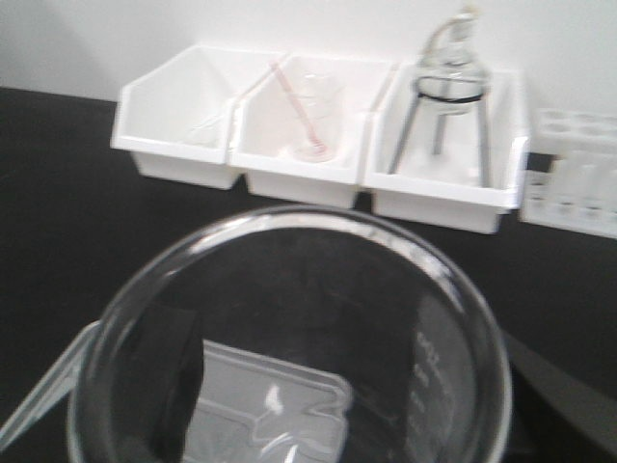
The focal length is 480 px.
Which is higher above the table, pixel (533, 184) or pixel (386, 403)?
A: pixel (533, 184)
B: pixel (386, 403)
B
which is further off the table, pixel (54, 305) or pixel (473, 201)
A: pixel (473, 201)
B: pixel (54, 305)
A
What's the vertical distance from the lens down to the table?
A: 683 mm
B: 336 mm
B
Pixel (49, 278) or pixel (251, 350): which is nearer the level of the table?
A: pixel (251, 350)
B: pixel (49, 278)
B
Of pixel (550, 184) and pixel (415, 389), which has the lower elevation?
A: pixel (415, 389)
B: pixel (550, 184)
B
